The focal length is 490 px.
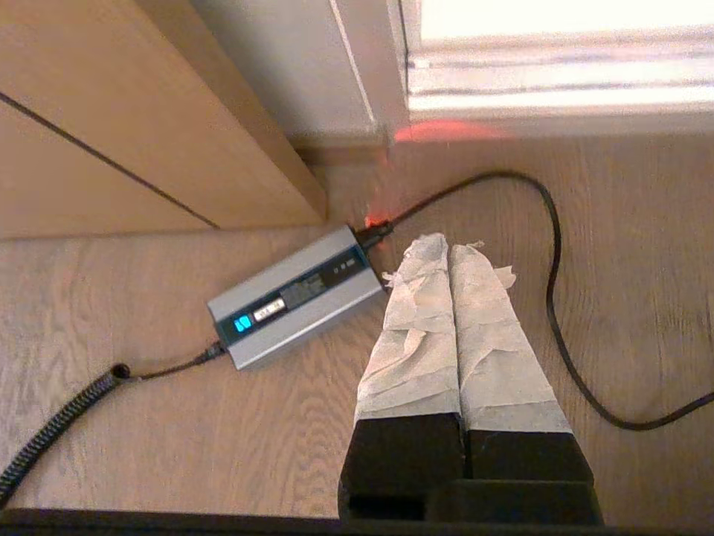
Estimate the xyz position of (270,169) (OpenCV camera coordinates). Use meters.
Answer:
(-0.091, -0.105, 0.522)

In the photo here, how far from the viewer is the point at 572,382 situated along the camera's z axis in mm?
611

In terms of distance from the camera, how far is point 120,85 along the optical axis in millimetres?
377

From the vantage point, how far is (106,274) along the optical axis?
772mm

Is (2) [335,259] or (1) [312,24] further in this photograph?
(2) [335,259]

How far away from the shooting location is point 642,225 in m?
0.638

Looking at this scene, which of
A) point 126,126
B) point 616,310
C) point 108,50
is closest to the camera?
point 108,50

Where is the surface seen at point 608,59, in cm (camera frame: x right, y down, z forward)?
(33.7, -28.1, 62.2)

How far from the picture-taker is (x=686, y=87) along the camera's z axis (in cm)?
59.7

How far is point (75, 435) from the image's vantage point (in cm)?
73.0

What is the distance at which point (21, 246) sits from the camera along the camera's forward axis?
0.808 meters

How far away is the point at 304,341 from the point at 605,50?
0.572m

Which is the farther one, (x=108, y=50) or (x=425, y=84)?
(x=425, y=84)

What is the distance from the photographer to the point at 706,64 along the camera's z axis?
0.597 metres

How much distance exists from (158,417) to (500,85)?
0.669 m

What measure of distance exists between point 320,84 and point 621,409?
1.821 feet

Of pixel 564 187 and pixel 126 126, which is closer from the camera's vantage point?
pixel 126 126

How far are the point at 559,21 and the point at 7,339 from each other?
0.937m

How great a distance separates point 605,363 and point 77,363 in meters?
0.757

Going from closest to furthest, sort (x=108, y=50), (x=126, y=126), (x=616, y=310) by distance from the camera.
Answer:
(x=108, y=50), (x=126, y=126), (x=616, y=310)

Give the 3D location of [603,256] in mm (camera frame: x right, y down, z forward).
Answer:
(340, -16, 639)

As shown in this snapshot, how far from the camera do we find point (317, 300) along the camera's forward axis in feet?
2.121

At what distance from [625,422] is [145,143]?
636 mm
